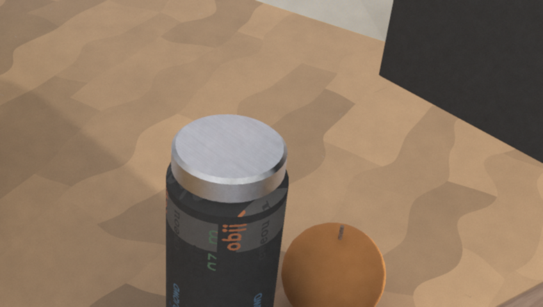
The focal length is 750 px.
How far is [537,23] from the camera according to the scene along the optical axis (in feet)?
1.27

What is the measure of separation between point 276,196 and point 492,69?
0.14 meters

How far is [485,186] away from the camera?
610 millimetres

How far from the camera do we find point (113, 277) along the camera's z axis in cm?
49.6

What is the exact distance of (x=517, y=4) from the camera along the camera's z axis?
0.39m

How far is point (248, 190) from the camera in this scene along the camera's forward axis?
353mm

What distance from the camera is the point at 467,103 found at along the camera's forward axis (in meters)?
0.44

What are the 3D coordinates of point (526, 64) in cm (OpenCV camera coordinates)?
(13.6, -4.7, 40.0)

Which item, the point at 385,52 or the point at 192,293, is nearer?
the point at 192,293

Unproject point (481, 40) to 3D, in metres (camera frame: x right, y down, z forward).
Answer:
(0.116, -0.062, 0.414)

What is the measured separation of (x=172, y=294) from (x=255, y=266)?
5.5 cm

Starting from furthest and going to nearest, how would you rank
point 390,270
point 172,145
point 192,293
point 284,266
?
point 390,270
point 284,266
point 192,293
point 172,145

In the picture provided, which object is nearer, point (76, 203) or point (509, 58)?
point (509, 58)

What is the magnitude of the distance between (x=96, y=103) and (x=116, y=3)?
200 mm

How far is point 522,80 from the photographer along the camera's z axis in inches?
15.97

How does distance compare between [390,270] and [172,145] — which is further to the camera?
[390,270]

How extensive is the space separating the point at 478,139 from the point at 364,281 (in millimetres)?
267

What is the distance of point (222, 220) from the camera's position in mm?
358

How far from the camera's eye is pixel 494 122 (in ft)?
1.41

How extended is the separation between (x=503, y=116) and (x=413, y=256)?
0.497ft

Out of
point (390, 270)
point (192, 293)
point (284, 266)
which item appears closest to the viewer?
point (192, 293)

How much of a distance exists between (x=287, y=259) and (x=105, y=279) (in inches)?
4.87

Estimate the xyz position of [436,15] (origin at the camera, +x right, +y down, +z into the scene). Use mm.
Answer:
(94, -79, 430)
